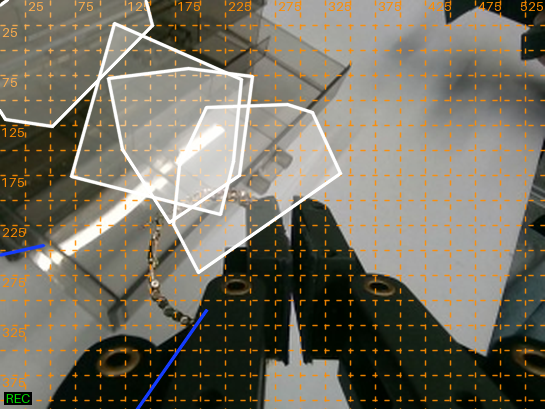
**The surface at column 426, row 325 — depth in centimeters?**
6.2 centimeters

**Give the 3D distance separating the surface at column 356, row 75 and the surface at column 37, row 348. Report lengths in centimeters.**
34.6 centimeters

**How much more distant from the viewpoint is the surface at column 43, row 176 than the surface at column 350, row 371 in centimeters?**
11.5 centimeters

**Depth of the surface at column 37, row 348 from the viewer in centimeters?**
17.9 centimeters

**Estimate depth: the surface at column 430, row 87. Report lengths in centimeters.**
38.7 centimeters

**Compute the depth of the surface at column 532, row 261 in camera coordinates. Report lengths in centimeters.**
37.4 centimeters

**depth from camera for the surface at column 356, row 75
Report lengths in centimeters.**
37.5 centimeters

